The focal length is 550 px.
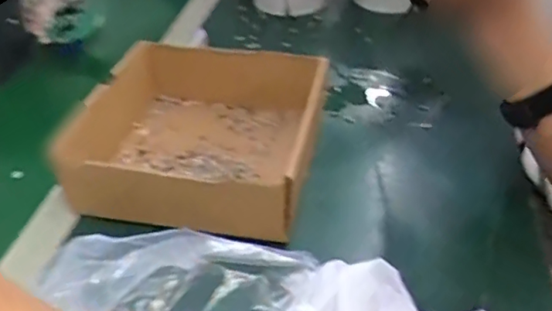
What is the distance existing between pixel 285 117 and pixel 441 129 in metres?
0.198

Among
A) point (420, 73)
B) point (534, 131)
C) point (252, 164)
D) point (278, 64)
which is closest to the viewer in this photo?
point (534, 131)

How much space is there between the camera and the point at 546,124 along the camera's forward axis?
0.431m

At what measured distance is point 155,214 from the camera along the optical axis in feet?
1.546

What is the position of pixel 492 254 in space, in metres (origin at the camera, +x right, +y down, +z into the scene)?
(0.178, 0.082, 0.454)

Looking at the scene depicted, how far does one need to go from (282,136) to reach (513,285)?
0.818 ft

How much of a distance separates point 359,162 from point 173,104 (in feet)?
0.704

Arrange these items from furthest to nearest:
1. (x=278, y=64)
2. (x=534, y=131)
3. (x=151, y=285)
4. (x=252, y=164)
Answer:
(x=278, y=64), (x=252, y=164), (x=534, y=131), (x=151, y=285)

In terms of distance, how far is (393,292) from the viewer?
0.364m

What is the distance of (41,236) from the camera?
0.461 meters

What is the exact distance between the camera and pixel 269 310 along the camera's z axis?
379 millimetres

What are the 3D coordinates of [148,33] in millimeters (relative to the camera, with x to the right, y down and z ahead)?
(-245, -234, 1063)

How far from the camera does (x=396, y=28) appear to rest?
70.1 cm

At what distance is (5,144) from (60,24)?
207 millimetres

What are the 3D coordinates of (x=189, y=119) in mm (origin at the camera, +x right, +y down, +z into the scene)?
(-93, -39, 597)

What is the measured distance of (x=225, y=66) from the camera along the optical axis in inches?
23.83

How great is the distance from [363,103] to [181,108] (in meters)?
0.204

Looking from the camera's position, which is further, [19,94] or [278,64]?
[19,94]

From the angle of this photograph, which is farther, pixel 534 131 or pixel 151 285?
pixel 534 131

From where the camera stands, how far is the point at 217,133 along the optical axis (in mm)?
574

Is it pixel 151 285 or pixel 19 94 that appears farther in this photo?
pixel 19 94

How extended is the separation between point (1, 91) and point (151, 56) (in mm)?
319

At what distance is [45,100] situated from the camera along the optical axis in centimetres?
79.8
